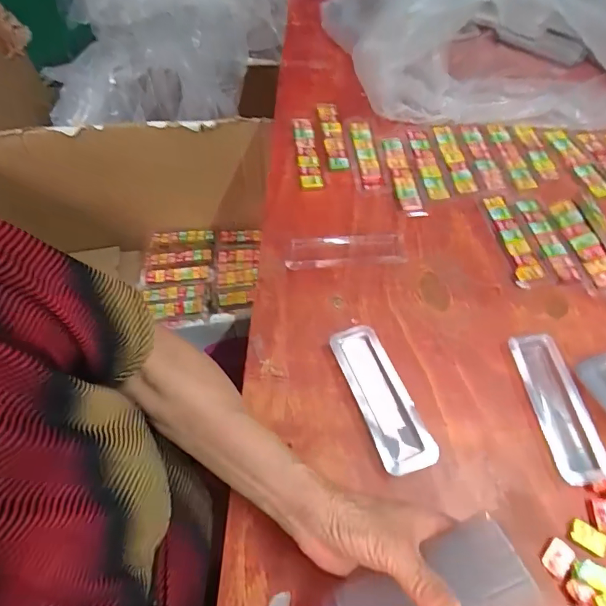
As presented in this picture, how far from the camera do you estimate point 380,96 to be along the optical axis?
22.86 inches

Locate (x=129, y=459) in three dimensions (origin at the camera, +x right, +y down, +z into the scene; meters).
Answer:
(-0.113, 0.102, 0.293)

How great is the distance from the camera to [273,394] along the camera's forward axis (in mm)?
434

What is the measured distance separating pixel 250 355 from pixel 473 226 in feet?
1.00

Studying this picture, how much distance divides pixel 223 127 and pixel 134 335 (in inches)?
19.36

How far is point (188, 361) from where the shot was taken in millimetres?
351

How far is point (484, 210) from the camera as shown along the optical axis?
21.30 inches

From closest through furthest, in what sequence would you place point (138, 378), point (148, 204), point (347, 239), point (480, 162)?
point (138, 378)
point (347, 239)
point (480, 162)
point (148, 204)

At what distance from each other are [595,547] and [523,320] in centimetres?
21.2

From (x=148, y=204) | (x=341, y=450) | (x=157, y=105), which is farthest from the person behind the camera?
(x=157, y=105)

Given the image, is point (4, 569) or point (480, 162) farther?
point (480, 162)

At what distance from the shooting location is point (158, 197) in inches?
32.71

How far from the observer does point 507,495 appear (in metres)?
0.39

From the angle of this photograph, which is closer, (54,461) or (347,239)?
(54,461)

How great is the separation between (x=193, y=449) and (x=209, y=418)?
3.4cm

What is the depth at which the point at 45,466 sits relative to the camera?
0.23 m

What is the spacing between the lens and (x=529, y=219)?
0.54 meters

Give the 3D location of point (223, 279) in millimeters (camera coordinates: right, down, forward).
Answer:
(-154, -46, 867)

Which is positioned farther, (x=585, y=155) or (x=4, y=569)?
(x=585, y=155)

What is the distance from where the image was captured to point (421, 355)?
17.61 inches

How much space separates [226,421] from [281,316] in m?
0.15

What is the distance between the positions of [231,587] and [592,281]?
471 millimetres

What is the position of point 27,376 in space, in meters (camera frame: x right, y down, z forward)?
(-0.143, 0.038, 0.234)
